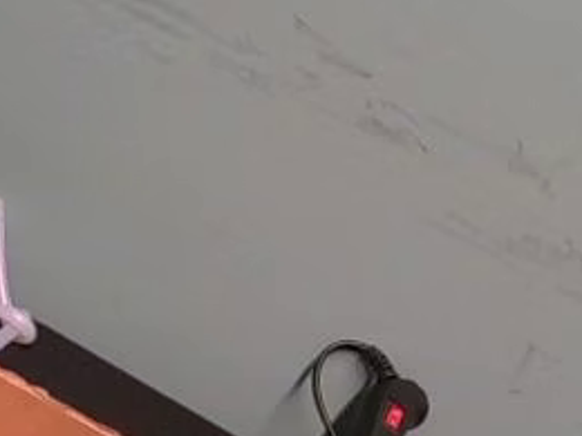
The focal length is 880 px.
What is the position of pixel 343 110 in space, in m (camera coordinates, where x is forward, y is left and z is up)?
(0.384, -0.023, 0.045)

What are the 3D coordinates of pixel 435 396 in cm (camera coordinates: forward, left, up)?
(41.0, -6.9, -8.5)

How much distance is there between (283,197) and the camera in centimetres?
39.9

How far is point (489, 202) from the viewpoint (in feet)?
1.253

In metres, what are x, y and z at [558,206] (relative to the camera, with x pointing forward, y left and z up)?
(0.377, -0.116, 0.005)

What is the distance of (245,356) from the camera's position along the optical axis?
0.421 m

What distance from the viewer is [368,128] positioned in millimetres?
384

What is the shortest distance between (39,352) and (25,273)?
4.4 centimetres

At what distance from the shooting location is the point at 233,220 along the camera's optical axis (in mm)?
406

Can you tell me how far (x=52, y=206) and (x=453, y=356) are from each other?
199mm

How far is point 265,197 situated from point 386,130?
0.062 meters

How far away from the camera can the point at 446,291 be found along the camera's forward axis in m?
0.395

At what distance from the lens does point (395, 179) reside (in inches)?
15.25

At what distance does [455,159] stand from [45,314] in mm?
210

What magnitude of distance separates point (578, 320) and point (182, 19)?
217mm

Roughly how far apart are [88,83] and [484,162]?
0.579 ft

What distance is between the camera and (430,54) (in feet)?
1.220

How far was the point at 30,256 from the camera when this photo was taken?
0.431 m
